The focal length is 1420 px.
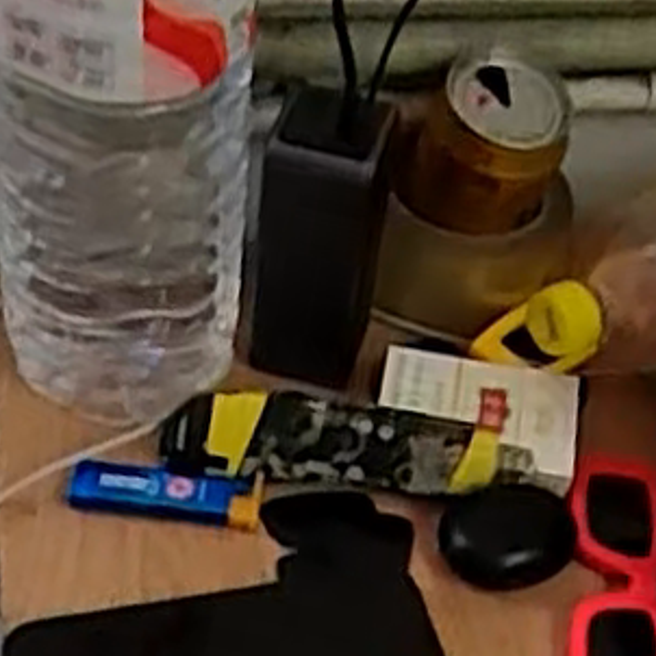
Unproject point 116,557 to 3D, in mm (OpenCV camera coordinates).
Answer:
(-90, 97, 596)

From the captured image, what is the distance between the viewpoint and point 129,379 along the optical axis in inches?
24.79

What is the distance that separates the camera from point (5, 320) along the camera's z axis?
0.644m

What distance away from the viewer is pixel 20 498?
0.603m

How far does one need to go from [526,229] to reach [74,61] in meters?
0.267

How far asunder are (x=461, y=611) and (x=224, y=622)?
102mm

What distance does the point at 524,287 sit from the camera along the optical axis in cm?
69.9

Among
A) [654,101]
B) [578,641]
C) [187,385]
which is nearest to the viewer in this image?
[578,641]

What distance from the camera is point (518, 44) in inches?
27.31

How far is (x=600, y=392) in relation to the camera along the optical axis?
0.688 m

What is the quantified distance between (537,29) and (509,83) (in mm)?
45

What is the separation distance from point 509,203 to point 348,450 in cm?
14.4

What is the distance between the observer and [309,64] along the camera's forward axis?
656 mm

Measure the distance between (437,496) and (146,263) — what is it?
16.0cm

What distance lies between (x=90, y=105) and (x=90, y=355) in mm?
145

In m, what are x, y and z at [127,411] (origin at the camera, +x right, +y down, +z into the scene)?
(-0.090, 0.038, 0.638)

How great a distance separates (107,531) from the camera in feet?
1.966

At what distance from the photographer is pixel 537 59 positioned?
0.706m

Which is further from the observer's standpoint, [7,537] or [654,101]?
[654,101]

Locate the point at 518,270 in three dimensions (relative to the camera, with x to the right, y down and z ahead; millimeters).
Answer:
(92, -28, 694)

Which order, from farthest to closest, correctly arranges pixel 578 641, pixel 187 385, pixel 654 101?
pixel 654 101, pixel 187 385, pixel 578 641

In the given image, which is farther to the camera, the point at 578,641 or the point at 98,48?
the point at 578,641
